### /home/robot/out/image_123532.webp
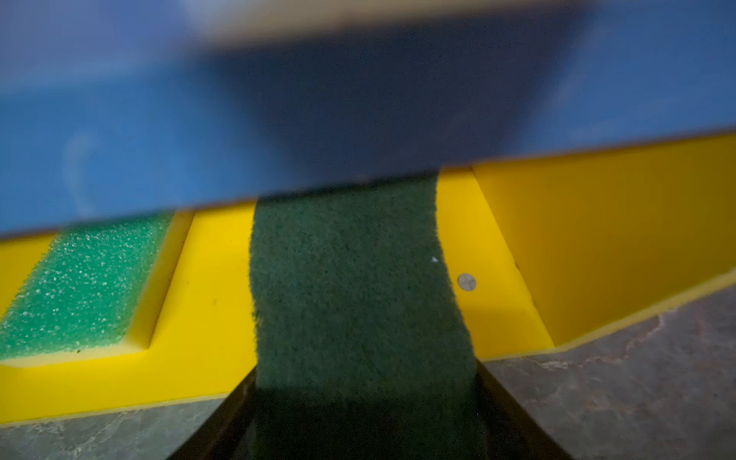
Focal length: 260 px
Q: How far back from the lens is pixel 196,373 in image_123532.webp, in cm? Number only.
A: 13
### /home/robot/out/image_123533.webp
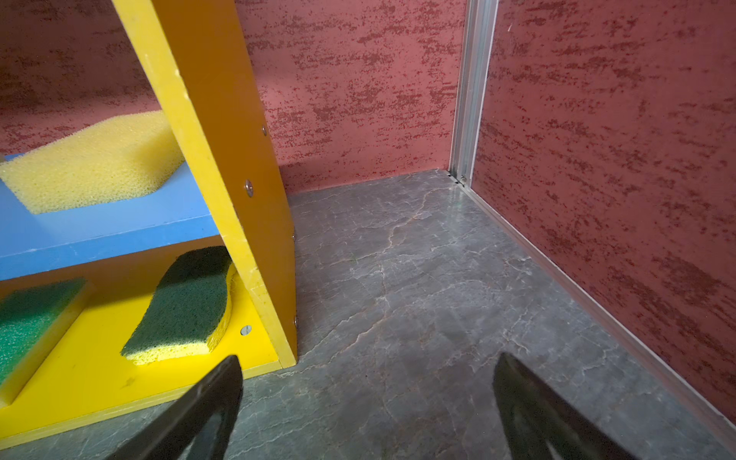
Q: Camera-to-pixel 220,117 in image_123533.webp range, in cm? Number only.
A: 14
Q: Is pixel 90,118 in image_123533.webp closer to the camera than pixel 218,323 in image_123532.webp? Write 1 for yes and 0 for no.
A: 0
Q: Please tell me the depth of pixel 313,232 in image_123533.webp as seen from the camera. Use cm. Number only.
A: 36
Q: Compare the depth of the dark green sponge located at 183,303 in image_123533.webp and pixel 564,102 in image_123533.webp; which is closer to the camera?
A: dark green sponge located at 183,303 in image_123533.webp
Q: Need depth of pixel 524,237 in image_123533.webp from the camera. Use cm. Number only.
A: 39
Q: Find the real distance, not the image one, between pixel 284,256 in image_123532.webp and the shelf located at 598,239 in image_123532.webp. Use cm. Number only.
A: 11
